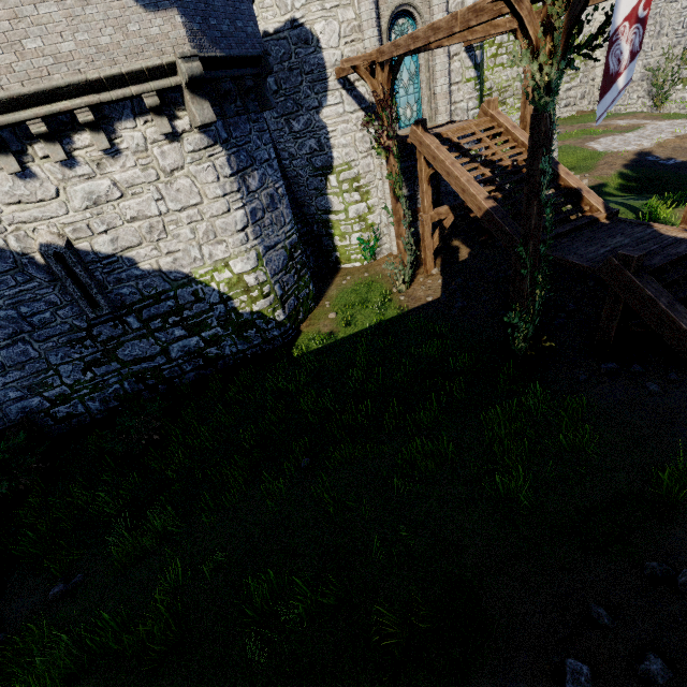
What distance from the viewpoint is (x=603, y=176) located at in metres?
18.2

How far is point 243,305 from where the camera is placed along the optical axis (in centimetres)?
1174

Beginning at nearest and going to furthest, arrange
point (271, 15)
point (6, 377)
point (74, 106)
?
point (74, 106) → point (6, 377) → point (271, 15)

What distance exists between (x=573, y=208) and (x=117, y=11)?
12687 millimetres

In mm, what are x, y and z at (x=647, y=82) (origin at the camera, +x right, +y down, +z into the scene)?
(23602, -20272, 26641)

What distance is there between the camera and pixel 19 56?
6.97 m

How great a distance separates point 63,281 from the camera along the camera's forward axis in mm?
9406

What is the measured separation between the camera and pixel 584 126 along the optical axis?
26.1 m

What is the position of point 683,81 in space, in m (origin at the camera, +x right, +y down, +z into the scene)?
(24.54, -18.96, 24.81)

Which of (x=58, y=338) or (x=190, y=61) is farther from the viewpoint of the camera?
(x=58, y=338)

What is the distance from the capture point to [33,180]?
8.30 meters

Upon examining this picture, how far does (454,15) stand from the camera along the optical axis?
711 centimetres

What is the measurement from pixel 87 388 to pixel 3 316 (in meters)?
2.97

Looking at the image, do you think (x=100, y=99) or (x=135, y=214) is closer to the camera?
(x=100, y=99)

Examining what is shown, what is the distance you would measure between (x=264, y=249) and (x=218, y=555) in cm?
878

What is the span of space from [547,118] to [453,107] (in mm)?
11087

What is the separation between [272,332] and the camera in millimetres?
12641

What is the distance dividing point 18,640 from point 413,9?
20541mm

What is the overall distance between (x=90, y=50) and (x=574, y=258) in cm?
1203

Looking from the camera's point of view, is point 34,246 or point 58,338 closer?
point 34,246

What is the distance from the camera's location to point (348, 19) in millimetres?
12336

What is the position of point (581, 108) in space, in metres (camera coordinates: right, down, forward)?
(20.71, -20.43, 29.92)

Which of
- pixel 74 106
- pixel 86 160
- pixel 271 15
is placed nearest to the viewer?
pixel 74 106
